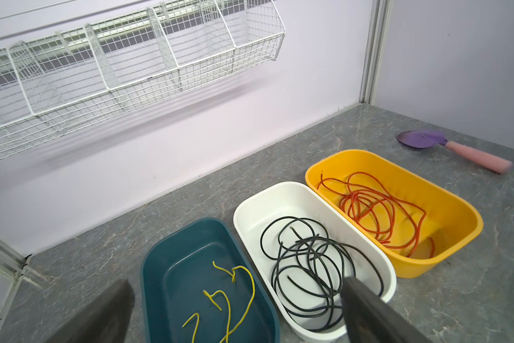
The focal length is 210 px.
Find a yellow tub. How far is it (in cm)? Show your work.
Location: (452, 223)
Edge pixels: (346, 150), (449, 255)
Size in the image = sqrt((449 - 346)^2 + (255 - 150)^2) = 147 px
Physical size ≈ 24.8 cm
Distance = focal length * physical size / size in the image = 210 * 24.8 / 147 = 35.4 cm
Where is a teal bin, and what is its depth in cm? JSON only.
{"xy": [179, 272], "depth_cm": 40.7}
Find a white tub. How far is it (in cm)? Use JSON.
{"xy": [288, 199], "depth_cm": 45.4}
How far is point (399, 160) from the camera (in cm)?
50.6
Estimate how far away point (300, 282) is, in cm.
34.7
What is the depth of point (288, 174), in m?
0.554
